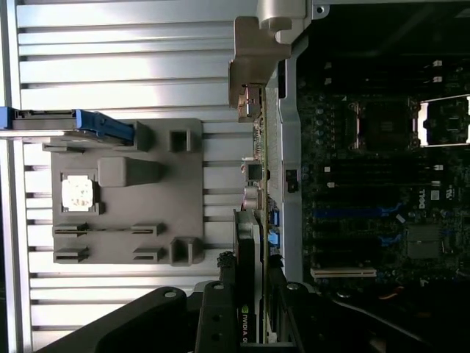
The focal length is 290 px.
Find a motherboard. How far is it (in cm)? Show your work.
Location: (385, 139)
Edges: (383, 60), (383, 283)
Apparent size = 283 − 60 = 223 px
Physical size ≈ 30.1 cm
Depth = focal length × physical size ÷ apparent size = 290 × 30.1 ÷ 223 = 39.1 cm
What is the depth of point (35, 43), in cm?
41.8
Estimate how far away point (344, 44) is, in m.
0.357
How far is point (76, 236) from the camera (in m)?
0.390
